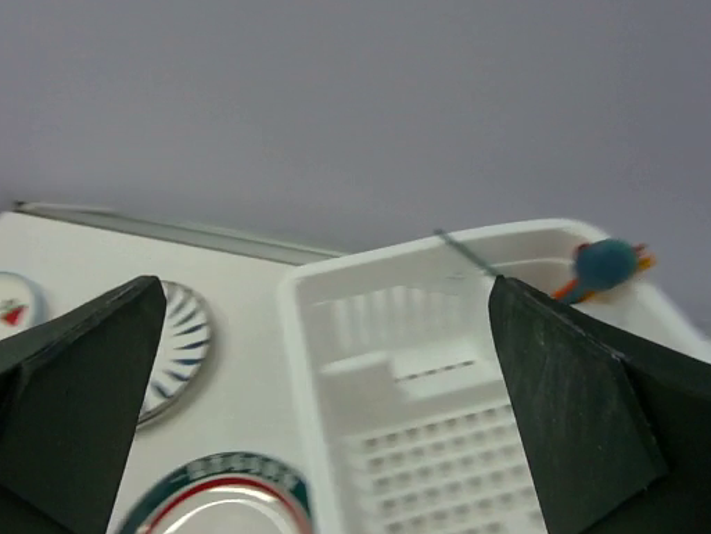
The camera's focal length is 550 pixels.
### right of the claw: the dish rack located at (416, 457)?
yes

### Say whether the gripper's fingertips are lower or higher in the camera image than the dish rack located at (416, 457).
higher

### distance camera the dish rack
around 502 mm

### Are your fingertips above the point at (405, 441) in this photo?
yes

